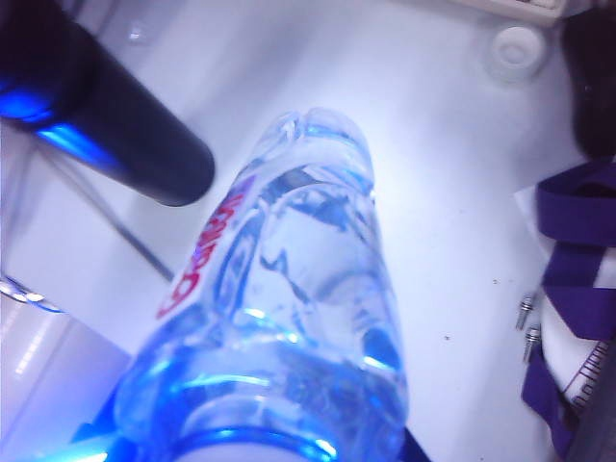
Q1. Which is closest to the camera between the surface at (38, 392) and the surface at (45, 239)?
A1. the surface at (45, 239)

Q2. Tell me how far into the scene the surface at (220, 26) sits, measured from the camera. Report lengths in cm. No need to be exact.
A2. 41 centimetres

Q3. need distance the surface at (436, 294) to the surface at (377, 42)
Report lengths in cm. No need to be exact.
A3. 22 centimetres

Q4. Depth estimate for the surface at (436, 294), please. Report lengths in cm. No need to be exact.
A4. 34 centimetres

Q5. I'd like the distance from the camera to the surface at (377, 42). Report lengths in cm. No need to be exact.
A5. 39 centimetres

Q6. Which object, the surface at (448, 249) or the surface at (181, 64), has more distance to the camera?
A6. the surface at (181, 64)

